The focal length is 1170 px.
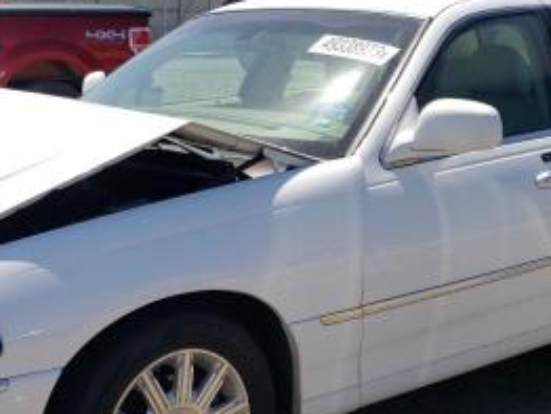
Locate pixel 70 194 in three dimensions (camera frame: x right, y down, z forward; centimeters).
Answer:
(-62, -4, 350)

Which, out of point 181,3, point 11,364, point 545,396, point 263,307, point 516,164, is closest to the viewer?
point 11,364

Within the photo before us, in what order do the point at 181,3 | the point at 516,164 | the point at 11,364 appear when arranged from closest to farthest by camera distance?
the point at 11,364 < the point at 516,164 < the point at 181,3

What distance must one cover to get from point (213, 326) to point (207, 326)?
24 millimetres

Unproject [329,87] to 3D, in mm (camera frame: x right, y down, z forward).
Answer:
(183, -413, 4078)

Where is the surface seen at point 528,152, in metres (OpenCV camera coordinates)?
(0.90, -0.19, 4.24)

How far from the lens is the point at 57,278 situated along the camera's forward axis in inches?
120

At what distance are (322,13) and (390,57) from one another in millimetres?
526

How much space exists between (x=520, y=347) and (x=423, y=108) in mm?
997

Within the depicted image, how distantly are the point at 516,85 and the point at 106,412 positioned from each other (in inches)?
83.1

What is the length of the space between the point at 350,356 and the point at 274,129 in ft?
2.72

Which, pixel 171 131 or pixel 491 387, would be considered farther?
pixel 491 387

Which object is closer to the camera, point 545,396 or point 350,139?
point 350,139

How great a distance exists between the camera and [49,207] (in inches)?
132

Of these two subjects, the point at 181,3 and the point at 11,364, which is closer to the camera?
the point at 11,364

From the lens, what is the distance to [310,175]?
3614 mm

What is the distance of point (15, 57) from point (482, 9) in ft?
19.7

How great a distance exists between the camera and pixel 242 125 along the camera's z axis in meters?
4.09

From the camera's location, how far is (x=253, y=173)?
3.69 metres

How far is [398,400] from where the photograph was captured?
15.7ft

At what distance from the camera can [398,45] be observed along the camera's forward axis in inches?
161

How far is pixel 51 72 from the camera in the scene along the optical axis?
9.79 meters

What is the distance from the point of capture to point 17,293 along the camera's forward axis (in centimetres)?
299
